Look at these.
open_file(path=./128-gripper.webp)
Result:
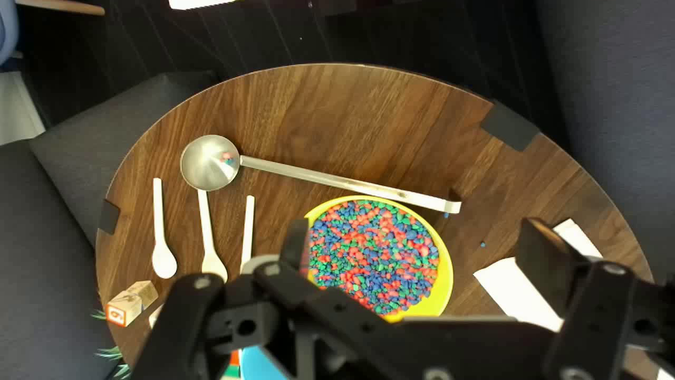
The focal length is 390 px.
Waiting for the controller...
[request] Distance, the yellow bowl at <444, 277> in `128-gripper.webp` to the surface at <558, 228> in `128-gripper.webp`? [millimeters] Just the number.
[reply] 132
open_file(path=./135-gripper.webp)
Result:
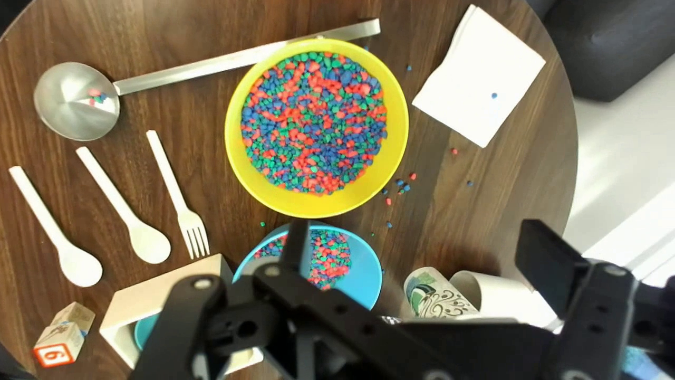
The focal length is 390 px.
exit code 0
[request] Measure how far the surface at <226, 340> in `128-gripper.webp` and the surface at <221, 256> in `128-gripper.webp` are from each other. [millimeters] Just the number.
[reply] 437
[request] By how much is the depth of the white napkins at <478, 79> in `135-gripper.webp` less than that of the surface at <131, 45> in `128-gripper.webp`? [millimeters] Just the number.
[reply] 757
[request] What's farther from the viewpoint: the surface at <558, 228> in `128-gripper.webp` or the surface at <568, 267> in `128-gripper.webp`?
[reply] surface at <558, 228> in `128-gripper.webp`
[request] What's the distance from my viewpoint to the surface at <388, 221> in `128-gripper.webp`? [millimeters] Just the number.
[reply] 410
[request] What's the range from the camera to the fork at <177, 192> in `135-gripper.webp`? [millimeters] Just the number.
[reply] 422
